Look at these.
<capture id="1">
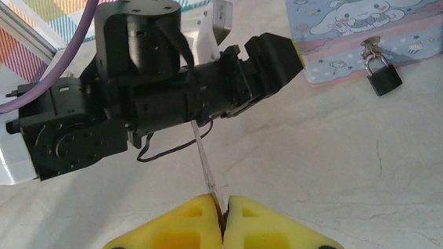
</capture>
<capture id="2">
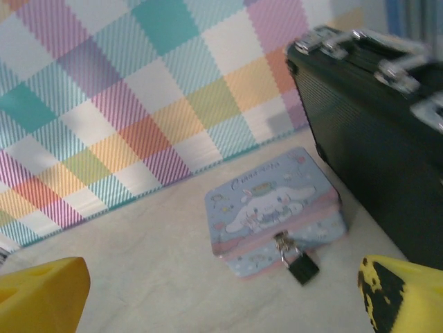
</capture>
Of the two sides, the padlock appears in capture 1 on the right.
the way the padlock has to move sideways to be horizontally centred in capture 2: left.
